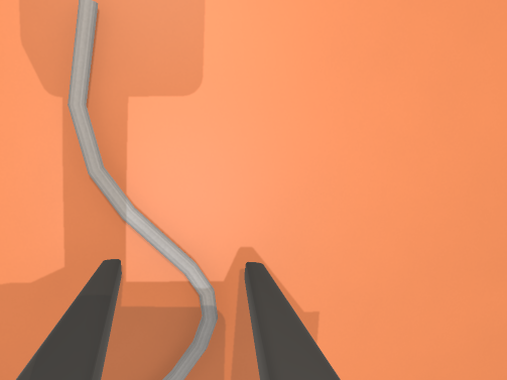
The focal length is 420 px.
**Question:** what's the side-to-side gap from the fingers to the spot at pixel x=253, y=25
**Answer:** Something like 2.0cm right.

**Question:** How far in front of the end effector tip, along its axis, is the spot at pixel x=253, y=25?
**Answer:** The spot at pixel x=253, y=25 is 3.4cm ahead.

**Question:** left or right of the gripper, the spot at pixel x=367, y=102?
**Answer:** Right, that's it.

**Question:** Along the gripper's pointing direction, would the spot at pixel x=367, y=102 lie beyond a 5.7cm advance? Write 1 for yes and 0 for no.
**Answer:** 0

